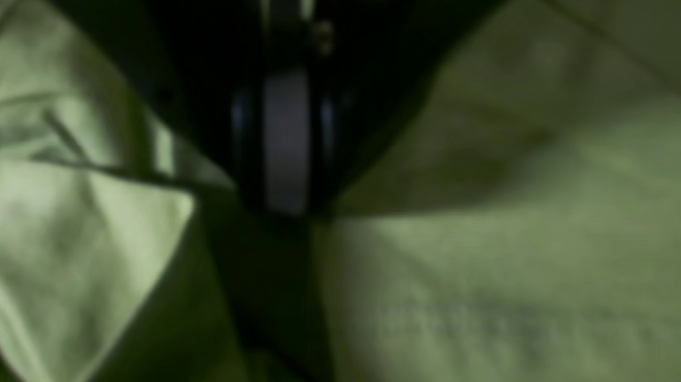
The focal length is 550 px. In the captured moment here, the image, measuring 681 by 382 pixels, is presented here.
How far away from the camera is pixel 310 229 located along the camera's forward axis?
4.55 inches

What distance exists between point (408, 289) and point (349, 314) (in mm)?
13

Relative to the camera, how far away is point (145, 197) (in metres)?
0.105

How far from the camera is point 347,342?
0.112 meters

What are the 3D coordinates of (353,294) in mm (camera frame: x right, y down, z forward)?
(2, 20, 114)

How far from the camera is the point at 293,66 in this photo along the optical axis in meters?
0.090

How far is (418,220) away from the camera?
0.118 m

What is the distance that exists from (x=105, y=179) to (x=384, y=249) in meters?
0.058

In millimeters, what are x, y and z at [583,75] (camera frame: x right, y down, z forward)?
(53, -26, 128)

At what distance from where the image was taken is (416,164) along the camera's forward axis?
11.9 centimetres

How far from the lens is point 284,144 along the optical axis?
0.092 meters

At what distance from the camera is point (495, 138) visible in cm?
12.3

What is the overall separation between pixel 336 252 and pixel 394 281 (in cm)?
1.3

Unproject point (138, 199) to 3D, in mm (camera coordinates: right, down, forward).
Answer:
(-40, 2, 106)

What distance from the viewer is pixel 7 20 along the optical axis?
4.28 inches
